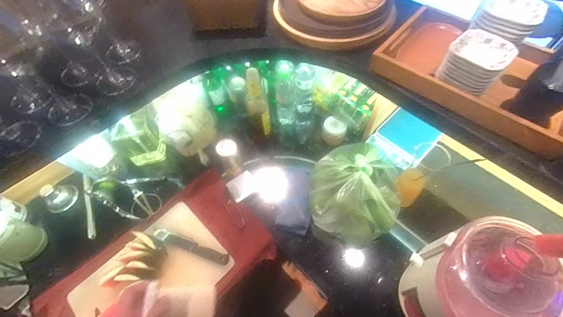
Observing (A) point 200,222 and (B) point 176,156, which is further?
(B) point 176,156

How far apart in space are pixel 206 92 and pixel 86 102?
385 millimetres

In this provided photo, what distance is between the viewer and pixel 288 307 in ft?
4.09

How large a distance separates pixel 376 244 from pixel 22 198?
131.0cm

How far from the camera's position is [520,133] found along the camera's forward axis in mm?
449

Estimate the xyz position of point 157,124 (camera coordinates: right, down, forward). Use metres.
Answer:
(-0.383, -0.104, 0.807)

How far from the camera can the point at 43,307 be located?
62.4 centimetres

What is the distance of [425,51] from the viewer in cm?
54.1

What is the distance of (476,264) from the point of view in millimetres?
489

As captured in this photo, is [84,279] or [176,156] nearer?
[84,279]

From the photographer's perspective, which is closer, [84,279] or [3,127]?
[3,127]

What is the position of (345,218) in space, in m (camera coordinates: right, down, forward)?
(0.155, 0.143, 0.631)

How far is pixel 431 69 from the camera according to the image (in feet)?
1.68

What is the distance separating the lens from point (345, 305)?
1165mm

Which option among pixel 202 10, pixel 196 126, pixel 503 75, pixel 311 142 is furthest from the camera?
pixel 311 142

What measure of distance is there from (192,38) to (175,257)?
547mm

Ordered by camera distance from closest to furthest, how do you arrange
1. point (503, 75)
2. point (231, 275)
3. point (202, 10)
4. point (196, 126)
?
point (503, 75) < point (202, 10) < point (231, 275) < point (196, 126)

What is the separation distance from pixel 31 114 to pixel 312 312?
4.062 feet

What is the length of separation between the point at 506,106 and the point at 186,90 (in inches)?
31.42

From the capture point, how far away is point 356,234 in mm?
645

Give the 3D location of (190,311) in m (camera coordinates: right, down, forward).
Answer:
(-0.148, 0.250, 0.429)

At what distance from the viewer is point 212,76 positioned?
830mm

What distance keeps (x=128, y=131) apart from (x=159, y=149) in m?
0.12
